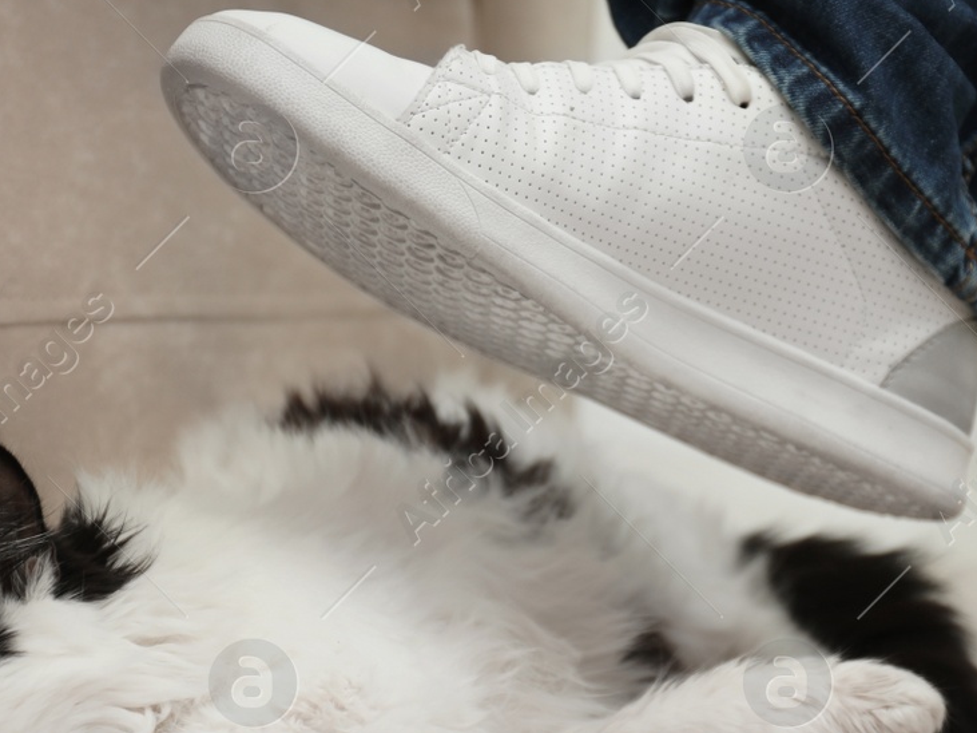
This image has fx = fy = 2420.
the white sneaker actual length (millimeters): 282
the white sneaker breadth (millimeters): 123
object length the sneaker sole (millimeters): 290
